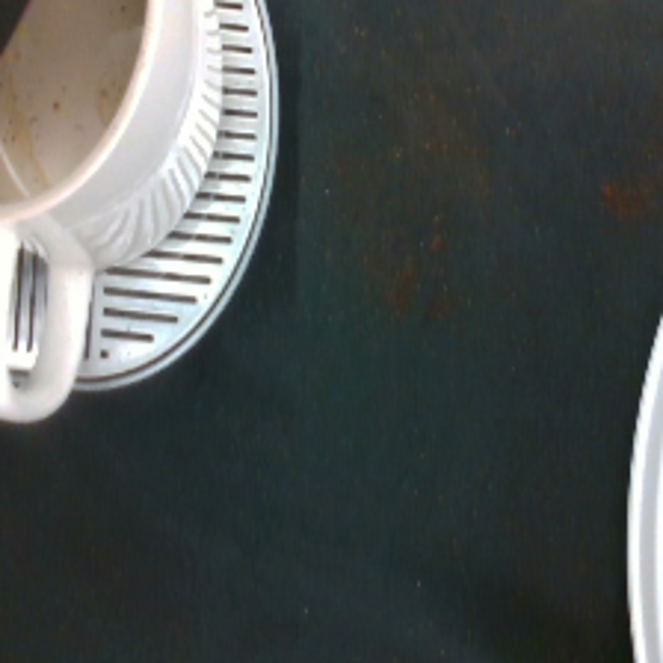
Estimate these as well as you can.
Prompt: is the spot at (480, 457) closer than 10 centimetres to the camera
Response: nope

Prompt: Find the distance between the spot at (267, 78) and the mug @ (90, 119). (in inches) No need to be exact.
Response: 3 inches

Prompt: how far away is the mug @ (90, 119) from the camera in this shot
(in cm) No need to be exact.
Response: 28 centimetres

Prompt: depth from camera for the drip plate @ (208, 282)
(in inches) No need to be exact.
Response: 12 inches

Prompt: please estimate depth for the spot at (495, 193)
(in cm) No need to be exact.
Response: 32 centimetres

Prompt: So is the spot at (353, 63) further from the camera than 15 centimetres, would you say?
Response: yep

